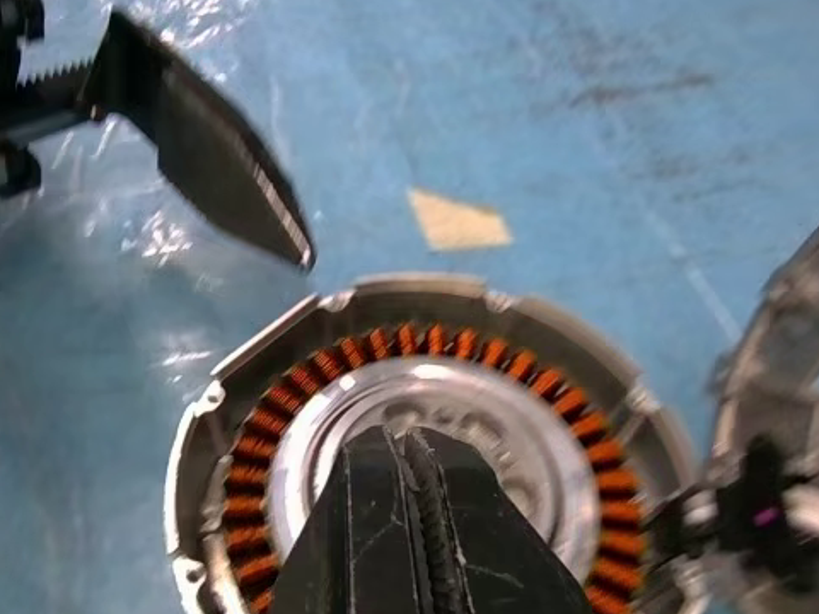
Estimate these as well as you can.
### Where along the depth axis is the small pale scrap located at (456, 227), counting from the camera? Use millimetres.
201 millimetres

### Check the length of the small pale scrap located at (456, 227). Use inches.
1.1 inches

